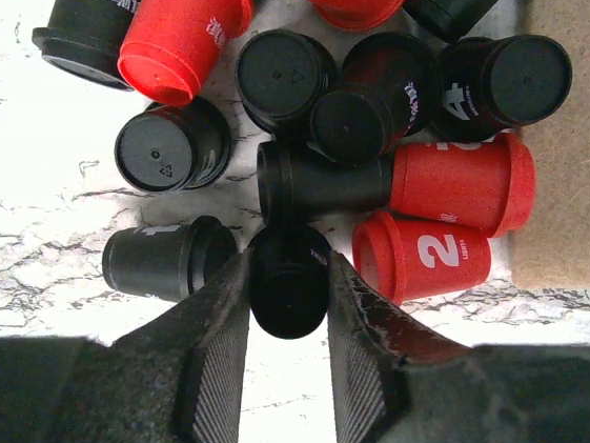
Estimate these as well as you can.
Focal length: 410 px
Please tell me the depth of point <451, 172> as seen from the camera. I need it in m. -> About 0.14 metres from the camera.
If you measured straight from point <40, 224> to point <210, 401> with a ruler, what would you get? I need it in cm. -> Approximately 14 centimetres.
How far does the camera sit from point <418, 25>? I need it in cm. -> Roughly 15 centimetres.
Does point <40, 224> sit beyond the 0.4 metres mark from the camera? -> no
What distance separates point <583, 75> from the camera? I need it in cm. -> About 14 centimetres from the camera.
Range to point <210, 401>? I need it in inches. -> Depth: 3 inches.
